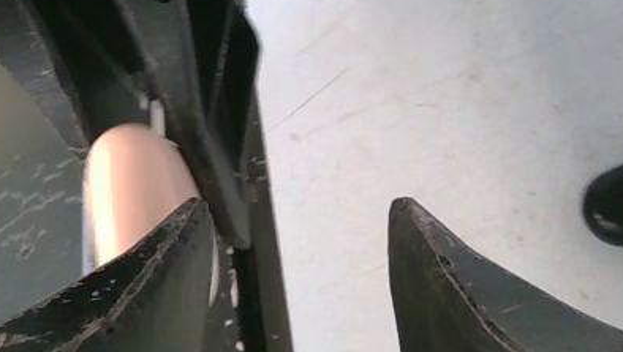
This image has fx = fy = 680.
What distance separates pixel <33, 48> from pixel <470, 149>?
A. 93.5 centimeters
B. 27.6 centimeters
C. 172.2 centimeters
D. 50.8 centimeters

B

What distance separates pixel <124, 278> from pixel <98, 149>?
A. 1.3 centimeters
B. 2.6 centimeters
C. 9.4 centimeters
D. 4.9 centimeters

C

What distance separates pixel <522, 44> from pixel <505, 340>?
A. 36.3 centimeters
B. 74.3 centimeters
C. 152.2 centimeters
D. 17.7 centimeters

A

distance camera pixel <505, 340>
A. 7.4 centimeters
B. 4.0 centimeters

A

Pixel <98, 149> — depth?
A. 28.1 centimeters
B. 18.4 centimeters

B

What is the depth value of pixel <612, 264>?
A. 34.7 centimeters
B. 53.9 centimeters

A

